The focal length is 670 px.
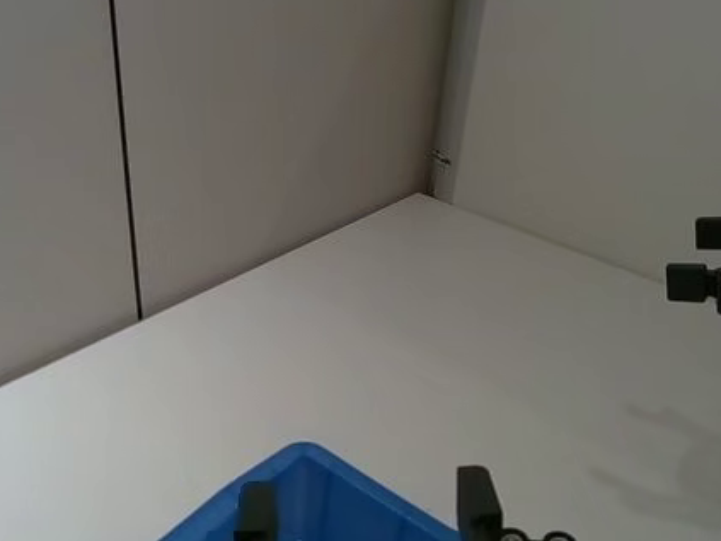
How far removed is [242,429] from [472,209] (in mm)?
471

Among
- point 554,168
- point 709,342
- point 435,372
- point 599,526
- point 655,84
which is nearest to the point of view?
point 599,526

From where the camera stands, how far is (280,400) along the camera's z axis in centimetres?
49.3

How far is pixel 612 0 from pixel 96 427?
0.609 m

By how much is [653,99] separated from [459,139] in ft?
0.737

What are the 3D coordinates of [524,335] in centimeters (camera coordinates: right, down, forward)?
(14.6, 5.8, 60.3)

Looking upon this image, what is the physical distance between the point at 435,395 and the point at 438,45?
454mm

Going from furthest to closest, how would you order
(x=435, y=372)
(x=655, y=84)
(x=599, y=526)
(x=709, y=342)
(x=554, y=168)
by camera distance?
(x=554, y=168) > (x=655, y=84) > (x=709, y=342) > (x=435, y=372) > (x=599, y=526)

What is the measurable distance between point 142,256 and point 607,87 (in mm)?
492

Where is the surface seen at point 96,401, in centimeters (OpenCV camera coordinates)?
(-18.7, 9.3, 47.0)

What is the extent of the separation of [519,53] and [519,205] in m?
0.172

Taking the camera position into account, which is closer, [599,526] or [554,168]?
[599,526]

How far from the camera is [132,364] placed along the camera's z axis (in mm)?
510

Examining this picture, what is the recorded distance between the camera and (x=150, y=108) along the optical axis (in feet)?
1.666

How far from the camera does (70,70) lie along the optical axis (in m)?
0.446

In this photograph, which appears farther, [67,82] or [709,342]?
[709,342]

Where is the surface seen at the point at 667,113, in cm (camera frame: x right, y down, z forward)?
(30.4, -15.6, 67.2)

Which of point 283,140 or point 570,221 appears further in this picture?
point 570,221

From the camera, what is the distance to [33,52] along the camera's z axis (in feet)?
1.378

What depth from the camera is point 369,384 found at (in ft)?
1.707

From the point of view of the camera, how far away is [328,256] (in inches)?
27.37

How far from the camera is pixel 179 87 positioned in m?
0.521

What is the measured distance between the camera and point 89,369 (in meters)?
0.501
